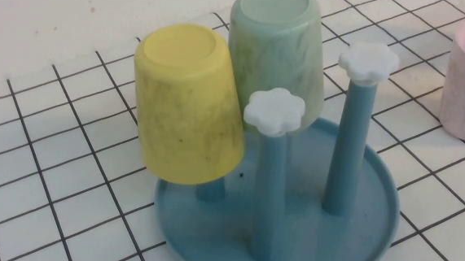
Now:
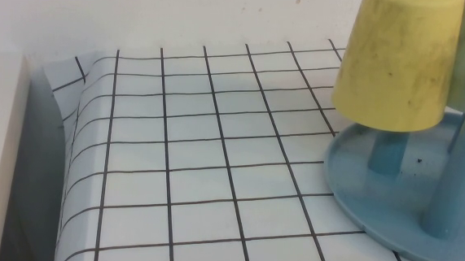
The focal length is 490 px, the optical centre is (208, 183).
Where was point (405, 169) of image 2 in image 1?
[230, 190]
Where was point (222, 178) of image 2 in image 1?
[59, 256]
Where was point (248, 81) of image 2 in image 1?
[65, 117]
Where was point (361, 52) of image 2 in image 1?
[149, 121]
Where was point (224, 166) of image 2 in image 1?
[58, 239]
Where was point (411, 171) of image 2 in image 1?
[235, 190]
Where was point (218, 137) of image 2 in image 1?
[46, 203]
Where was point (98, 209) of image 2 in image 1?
out of view
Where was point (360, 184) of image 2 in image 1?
[193, 221]
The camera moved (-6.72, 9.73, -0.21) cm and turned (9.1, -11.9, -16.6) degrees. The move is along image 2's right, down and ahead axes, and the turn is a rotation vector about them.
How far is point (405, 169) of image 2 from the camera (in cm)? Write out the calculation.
Match in image 1: (230, 190)
Lens distortion: small
Corrected for the turn = (230, 190) rotated by (-9.1, 11.9, 16.6) degrees = (320, 291)
Disparity in y = 291 - 169 = 122 px
Pixels from centre = 291 - 183 = 108 px
Depth = (focal length * move down - pixels from centre * move ahead) / disparity = (490 * 9.73 - 108 * (-0.21)) / 122 = (4767.7 - (-22.68)) / 122 = 4790.38 / 122 = 39.3 cm
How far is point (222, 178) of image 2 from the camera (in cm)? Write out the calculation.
Match in image 1: (59, 256)
Lens distortion: small
Corrected for the turn = (59, 256) rotated by (-9.1, 11.9, 16.6) degrees = (136, 301)
Disparity in y = 301 - 178 = 123 px
Pixels from centre = 301 - 183 = 118 px
Depth = (focal length * move down - pixels from centre * move ahead) / disparity = (490 * 9.73 - 118 * (-0.21)) / 123 = (4767.7 - (-24.78)) / 123 = 4792.48 / 123 = 39.0 cm
